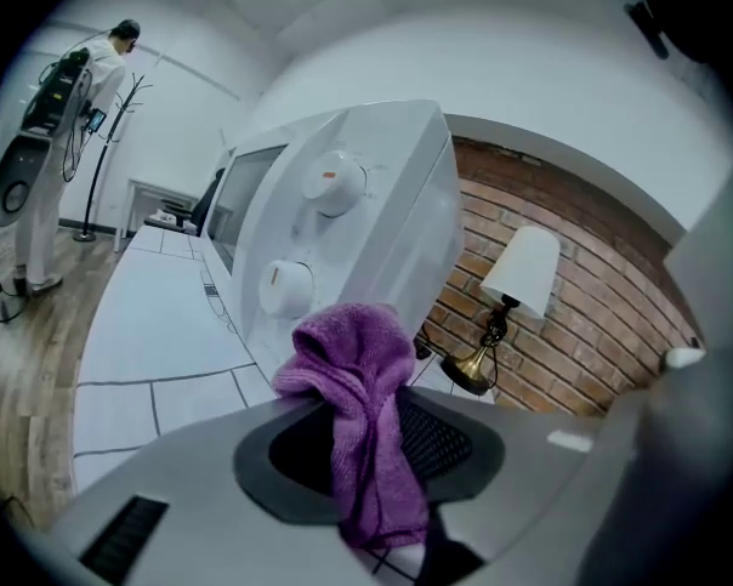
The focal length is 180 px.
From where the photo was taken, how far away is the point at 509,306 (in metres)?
0.358

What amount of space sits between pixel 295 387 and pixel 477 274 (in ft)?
1.797

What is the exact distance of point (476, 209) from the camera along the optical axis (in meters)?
0.497

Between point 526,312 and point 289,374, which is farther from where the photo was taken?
point 526,312

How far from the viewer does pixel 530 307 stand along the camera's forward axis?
0.925ft

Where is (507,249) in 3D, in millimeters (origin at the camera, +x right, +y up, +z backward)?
(323, 101, -356)

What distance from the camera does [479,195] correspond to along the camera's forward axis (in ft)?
1.613

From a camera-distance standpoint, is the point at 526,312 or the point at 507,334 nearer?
the point at 526,312

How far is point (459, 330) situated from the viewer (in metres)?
0.495

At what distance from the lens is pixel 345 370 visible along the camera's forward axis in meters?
0.086

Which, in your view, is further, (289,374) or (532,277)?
(532,277)

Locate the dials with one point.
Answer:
(333, 181)

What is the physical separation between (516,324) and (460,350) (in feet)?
0.568

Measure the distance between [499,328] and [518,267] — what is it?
142mm

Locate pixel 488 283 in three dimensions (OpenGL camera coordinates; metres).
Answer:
(0.264, 0.022, -0.356)

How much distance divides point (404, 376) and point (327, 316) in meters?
0.054

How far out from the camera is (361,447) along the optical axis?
7.8 cm

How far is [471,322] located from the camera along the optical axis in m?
0.481
